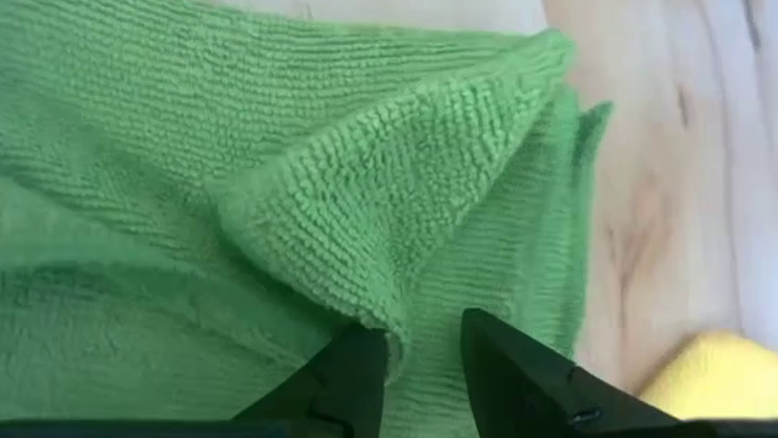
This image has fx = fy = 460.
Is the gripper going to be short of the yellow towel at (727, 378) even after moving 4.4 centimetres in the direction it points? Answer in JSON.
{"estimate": false}
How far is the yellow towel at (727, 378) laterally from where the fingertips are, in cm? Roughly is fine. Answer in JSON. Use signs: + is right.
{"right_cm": 10}
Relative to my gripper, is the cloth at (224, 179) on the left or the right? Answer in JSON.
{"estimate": "left"}
